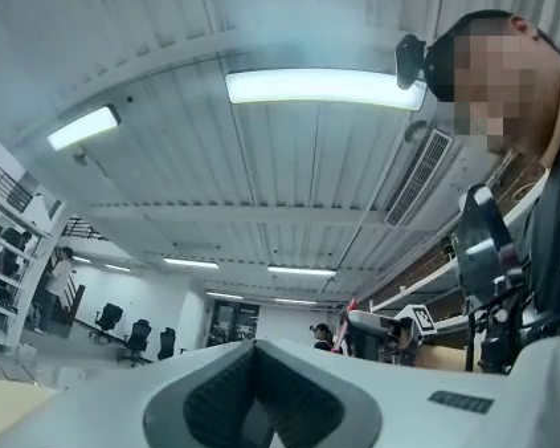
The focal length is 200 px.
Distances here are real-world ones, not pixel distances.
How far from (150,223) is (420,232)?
4.492 metres

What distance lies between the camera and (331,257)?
379.5 centimetres

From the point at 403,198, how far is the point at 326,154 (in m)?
0.907

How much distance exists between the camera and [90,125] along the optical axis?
3.853 ft

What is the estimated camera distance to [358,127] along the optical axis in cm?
163.4

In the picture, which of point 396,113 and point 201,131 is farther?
point 201,131

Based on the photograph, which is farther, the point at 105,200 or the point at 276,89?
the point at 105,200

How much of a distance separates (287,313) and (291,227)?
296.5 centimetres

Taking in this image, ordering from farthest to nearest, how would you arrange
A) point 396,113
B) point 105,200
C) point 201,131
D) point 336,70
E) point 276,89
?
point 105,200, point 201,131, point 396,113, point 276,89, point 336,70

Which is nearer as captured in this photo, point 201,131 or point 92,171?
point 201,131

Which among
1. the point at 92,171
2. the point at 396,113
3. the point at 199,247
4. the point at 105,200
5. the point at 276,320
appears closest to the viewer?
the point at 396,113

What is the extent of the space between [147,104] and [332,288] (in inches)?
201.65

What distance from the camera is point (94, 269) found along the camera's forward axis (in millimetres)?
4185

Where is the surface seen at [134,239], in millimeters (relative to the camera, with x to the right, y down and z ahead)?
(-3265, 304, 3791)

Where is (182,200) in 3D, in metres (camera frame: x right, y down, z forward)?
(-1.385, -0.350, 2.638)

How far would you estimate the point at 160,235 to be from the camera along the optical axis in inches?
138.56

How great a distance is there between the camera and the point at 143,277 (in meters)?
4.287

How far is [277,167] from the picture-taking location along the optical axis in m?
2.077

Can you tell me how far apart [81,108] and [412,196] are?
11.397 feet

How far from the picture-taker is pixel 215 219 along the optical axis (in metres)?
2.638

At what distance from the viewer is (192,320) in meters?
4.317

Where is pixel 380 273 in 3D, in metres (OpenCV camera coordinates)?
(2.217, 1.048, 4.158)

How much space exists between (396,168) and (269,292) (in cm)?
389.0
